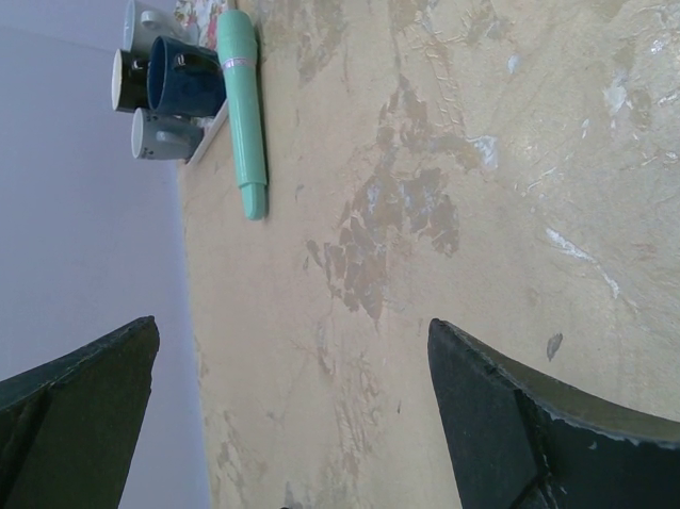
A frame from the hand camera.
[request] how far to the teal cylinder from the fingertips
[reply] 44 cm
